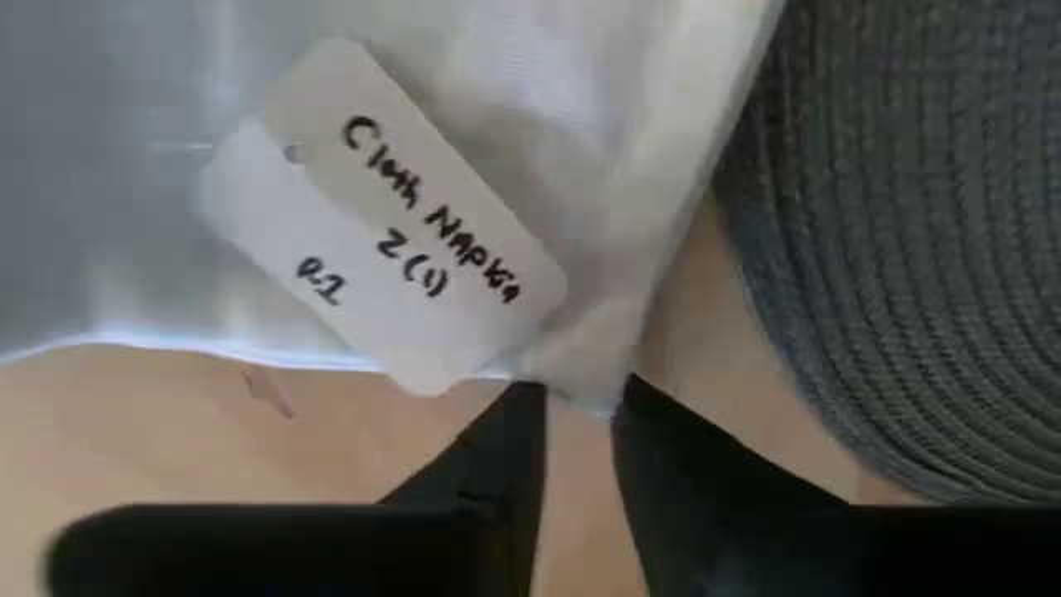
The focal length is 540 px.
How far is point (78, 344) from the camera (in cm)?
9.6
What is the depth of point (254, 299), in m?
0.095
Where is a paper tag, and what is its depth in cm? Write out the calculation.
Pixel: (385, 224)
Opposite edges: (264, 113), (521, 345)
Size in the image = sqrt((521 - 264)^2 + (345 - 113)^2) = 346 px
Real size: about 5.8 cm
Distance from the camera = focal length * real size / size in the image = 540 * 5.8 / 346 = 9.1 cm
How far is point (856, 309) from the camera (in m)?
0.117
